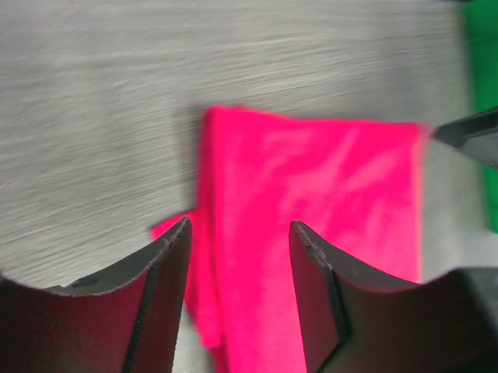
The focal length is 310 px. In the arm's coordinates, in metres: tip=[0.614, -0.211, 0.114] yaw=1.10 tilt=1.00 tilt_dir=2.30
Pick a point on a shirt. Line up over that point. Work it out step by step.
Shirt: pixel (334, 186)
Spot straight below the gripper: (185, 215)
Error right in the picture ≈ 0.117 m
Error up in the picture ≈ 0.021 m
Picture right, in the arm's axes = (cos(yaw), sin(yaw)) = (cos(1.10), sin(1.10)) = (0.454, 0.891)
Picture up, in the arm's axes = (-sin(yaw), cos(yaw)) = (-0.891, 0.454)
Move = error right * picture right + error up * picture up = 0.117 * (0.454, 0.891) + 0.021 * (-0.891, 0.454) = (0.034, 0.114) m
Goal = tip + move = (0.614, -0.211) + (0.034, 0.114) = (0.648, -0.097) m
Distance to move = sqrt(0.034^2 + 0.114^2) = 0.119 m
Already lined up (within 0.02 m)? 0.119 >= 0.02, so no
